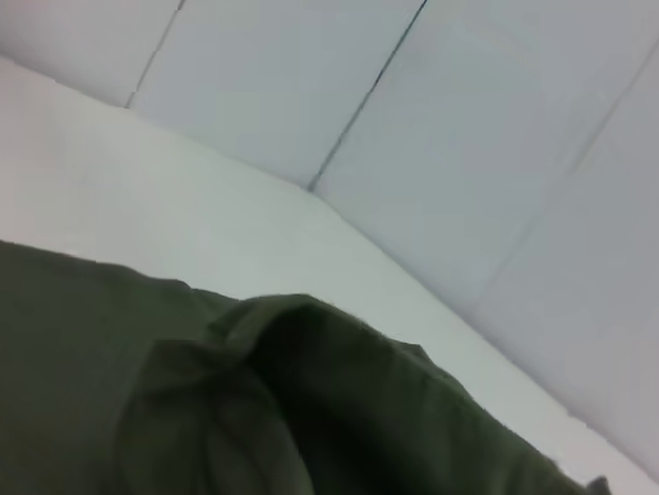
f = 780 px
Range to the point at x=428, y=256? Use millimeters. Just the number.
1163
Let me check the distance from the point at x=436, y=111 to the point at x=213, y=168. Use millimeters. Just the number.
375
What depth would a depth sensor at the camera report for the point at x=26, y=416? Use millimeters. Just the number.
318
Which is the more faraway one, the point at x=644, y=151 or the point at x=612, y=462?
point at x=644, y=151
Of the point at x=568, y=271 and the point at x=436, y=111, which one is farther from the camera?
point at x=436, y=111
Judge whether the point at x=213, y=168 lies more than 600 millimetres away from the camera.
Yes.
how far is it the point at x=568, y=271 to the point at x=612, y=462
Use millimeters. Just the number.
258
